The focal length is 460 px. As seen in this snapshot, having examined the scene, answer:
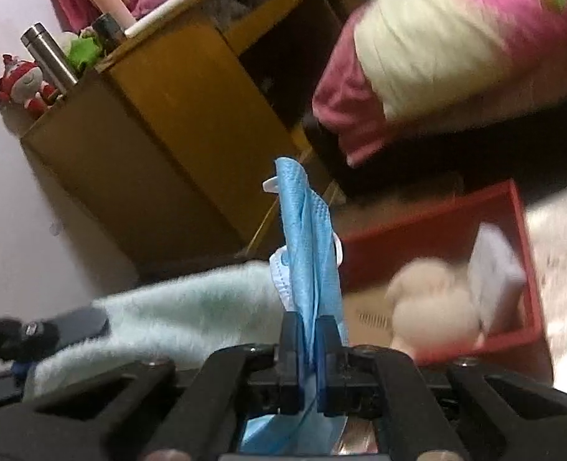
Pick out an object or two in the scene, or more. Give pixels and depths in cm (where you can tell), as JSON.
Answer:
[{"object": "white block", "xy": [495, 283], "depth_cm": 35.3}, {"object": "blue mask", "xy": [307, 258], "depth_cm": 13.4}, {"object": "cream plush", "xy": [433, 308], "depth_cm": 38.5}, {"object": "towel", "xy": [181, 314]}]

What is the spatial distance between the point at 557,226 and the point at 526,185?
15.4cm

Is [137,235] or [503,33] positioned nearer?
[503,33]

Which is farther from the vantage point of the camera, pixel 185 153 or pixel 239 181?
pixel 239 181

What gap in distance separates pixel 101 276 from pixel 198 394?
1247mm

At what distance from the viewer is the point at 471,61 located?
1.575 feet

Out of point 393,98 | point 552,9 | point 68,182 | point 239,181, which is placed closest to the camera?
point 552,9

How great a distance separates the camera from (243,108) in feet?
3.56

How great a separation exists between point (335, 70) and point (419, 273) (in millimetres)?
349

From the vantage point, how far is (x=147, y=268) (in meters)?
1.29

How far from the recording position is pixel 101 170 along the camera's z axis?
1032 millimetres

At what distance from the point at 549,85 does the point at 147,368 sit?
0.55 meters

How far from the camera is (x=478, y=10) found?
1.520 ft

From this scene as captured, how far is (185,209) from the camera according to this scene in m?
1.01

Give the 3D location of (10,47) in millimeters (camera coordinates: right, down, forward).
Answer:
(-779, -507, 1072)

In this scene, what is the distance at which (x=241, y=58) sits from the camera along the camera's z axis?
4.968 feet

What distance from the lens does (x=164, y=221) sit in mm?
1084

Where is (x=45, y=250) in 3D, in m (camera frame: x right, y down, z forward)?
(-0.622, 0.056, 1.101)
